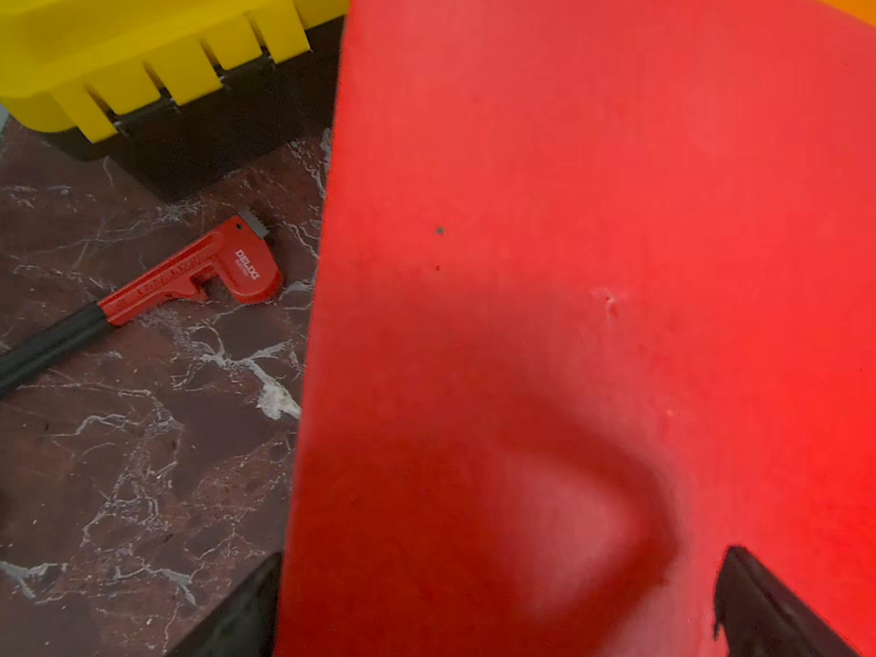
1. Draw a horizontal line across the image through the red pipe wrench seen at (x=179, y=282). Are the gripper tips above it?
No.
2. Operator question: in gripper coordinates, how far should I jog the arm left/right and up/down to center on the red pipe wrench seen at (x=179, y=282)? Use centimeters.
You'd move 23.1 centimeters left and 5.5 centimeters down.
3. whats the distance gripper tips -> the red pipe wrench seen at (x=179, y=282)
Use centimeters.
I estimate 33.9 centimeters.
